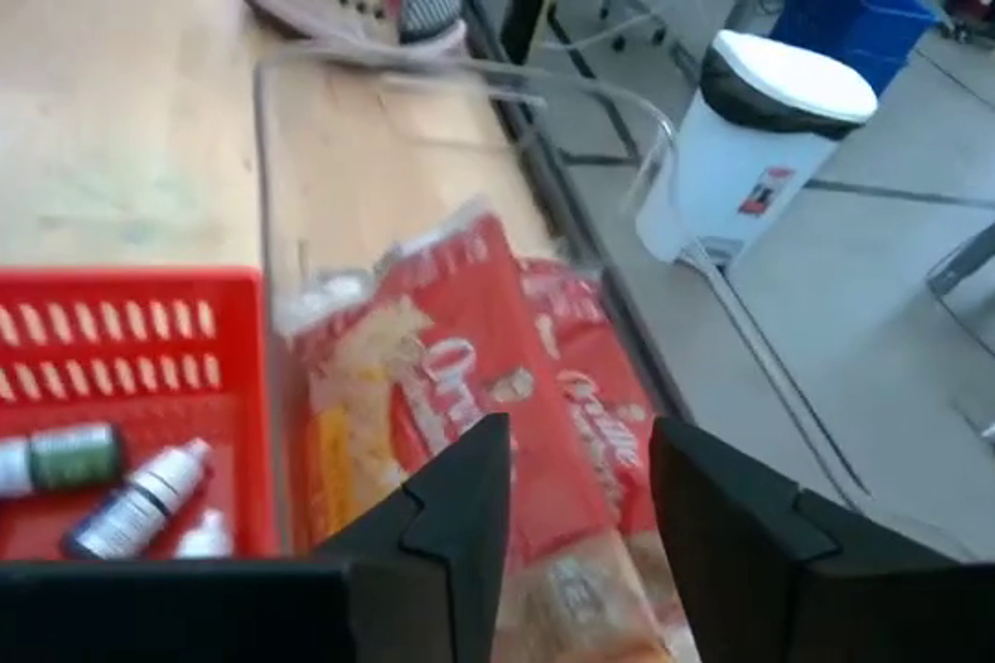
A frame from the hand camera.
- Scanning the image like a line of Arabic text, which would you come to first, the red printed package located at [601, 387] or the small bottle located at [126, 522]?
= the red printed package
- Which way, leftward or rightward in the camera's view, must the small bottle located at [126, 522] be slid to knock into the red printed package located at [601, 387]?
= rightward
